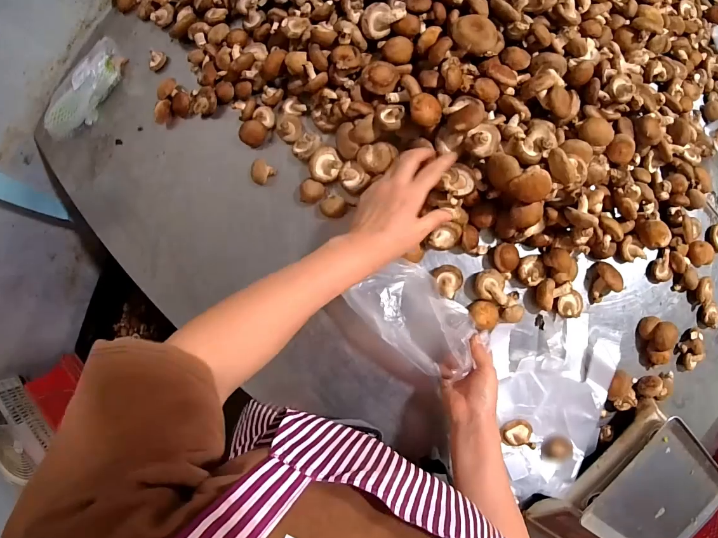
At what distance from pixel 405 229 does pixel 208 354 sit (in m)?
0.253

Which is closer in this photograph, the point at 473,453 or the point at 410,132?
the point at 473,453

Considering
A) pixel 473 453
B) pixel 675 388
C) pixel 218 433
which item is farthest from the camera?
pixel 675 388

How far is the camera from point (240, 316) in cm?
39.4

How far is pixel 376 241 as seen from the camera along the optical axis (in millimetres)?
424

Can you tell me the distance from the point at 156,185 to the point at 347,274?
1.514 ft

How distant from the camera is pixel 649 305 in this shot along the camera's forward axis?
541 millimetres

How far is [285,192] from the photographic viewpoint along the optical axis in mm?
611

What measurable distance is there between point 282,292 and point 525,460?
484mm

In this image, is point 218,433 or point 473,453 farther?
point 473,453

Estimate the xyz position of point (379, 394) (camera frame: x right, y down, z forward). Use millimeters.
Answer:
(27, 198, 593)

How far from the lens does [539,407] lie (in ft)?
1.850

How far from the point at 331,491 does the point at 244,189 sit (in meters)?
0.492

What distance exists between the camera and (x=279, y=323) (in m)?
0.404

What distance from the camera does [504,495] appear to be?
1.307ft

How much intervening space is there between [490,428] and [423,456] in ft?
0.609

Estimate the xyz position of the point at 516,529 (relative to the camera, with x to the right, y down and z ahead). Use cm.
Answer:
(17.3, 32.0, 36.7)

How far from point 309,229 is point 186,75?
16.32 inches

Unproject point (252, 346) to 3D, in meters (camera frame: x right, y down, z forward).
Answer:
(-0.113, 0.079, 0.391)

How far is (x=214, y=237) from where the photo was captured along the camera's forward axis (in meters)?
0.629

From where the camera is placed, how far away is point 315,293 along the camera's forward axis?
1.365 ft

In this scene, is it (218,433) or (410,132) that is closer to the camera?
(218,433)

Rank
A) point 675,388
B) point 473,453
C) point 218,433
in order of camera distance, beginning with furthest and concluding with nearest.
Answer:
point 675,388 → point 473,453 → point 218,433
